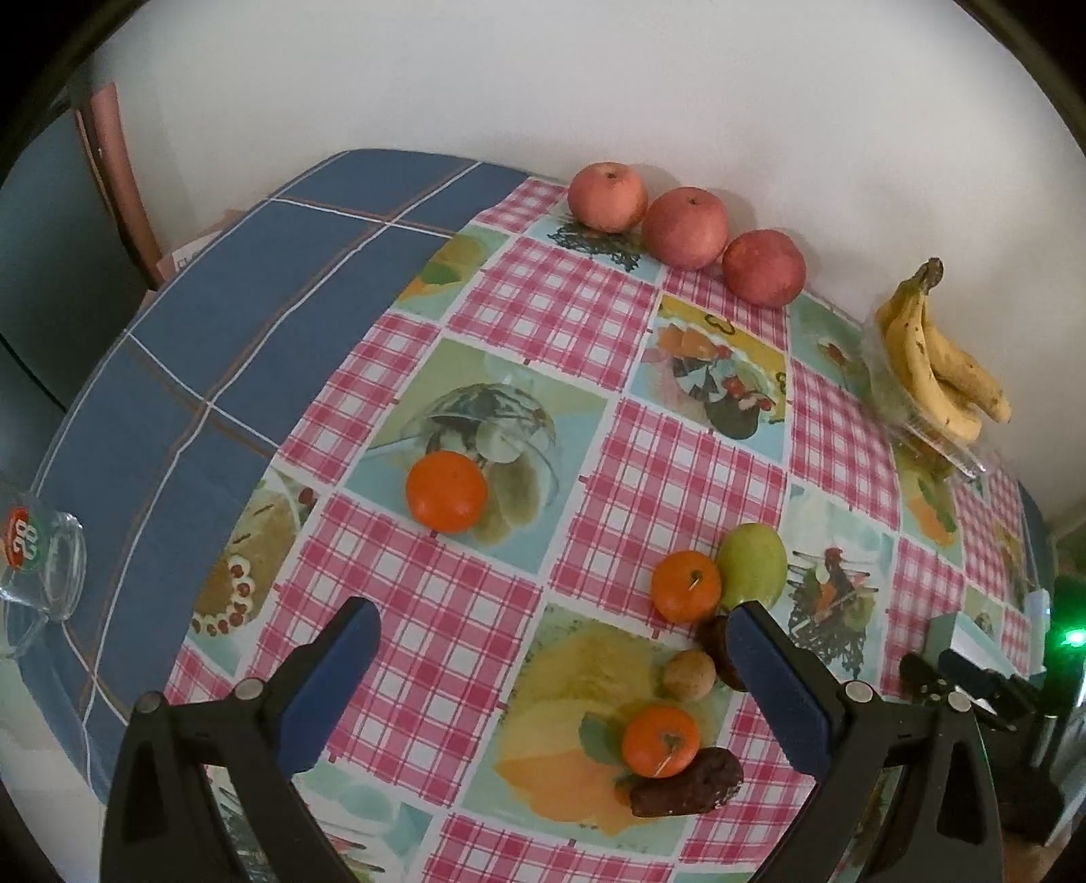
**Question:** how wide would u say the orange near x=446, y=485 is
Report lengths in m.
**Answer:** About 0.038 metres.

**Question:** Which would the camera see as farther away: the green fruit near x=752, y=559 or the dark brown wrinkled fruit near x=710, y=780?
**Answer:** The green fruit.

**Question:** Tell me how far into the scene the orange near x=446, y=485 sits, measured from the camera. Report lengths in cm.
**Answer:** About 18.3 centimetres.

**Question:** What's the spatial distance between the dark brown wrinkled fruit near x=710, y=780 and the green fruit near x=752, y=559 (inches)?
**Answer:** About 4.3 inches.

